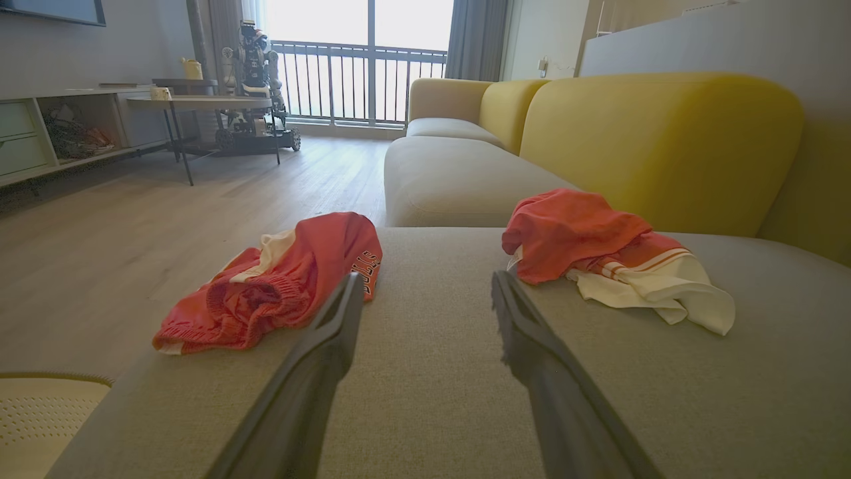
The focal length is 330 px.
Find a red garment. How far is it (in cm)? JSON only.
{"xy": [568, 228], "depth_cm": 37.5}
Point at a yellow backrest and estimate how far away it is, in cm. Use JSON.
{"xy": [675, 142], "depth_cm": 73.1}
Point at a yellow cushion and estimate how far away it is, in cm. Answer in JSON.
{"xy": [506, 98], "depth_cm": 202.7}
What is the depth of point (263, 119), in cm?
279.1
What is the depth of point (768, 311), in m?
0.36
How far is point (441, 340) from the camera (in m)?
0.30
